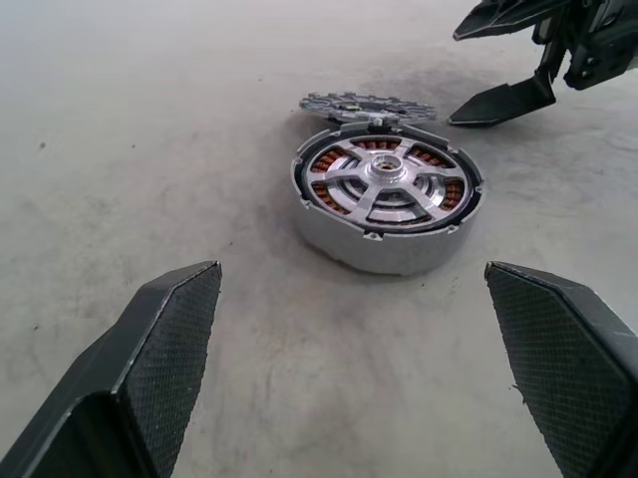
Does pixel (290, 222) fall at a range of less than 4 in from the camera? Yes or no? No.
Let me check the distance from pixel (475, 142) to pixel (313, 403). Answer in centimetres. 20.0 cm.
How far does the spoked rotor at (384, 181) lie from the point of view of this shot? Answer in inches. 7.4 in.
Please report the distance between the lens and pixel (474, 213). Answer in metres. 0.178 m.
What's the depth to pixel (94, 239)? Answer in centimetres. 18.7 cm.
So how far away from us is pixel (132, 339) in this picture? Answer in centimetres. 6.3 cm.
